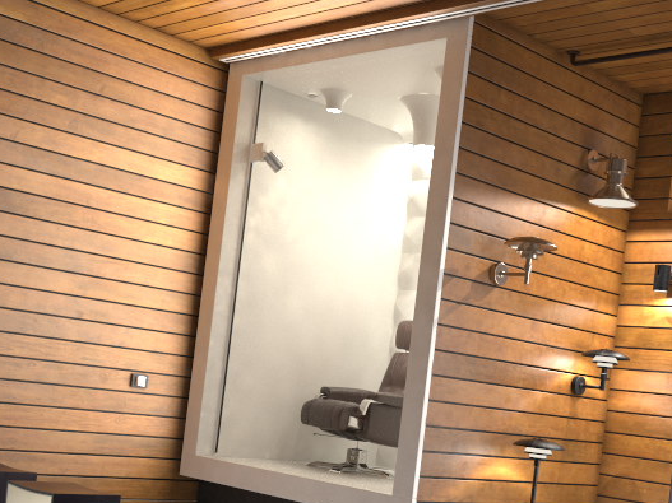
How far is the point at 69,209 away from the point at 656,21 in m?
3.44

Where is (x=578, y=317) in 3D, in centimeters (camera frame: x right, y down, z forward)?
(146, 40, 678)

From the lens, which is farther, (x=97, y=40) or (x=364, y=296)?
(x=364, y=296)

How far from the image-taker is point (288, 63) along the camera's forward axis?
709cm

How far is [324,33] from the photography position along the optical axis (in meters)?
6.64

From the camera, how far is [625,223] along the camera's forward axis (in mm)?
7125

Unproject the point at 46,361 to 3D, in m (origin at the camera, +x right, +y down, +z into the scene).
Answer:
(-1.70, 0.64, 6.62)

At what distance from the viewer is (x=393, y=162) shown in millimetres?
8371

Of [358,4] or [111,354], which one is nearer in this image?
[358,4]

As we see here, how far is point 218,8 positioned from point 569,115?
2112 mm

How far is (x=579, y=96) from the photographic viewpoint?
676cm

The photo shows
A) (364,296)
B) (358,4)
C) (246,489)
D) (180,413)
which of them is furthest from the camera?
(364,296)

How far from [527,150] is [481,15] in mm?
796

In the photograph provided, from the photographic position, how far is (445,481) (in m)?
5.94

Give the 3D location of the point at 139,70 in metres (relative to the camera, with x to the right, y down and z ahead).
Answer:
(-1.20, -1.10, 7.08)

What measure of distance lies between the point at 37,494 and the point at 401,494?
6.05 ft

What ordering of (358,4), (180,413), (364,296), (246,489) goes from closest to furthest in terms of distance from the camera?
(358,4) < (246,489) < (180,413) < (364,296)

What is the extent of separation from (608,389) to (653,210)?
1.14 m

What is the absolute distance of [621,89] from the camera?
7.07 m

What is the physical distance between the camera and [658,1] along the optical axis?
5.68m

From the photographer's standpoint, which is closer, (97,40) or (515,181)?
(515,181)

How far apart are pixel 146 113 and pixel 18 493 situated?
2.79 meters

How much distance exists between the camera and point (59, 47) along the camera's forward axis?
670 centimetres
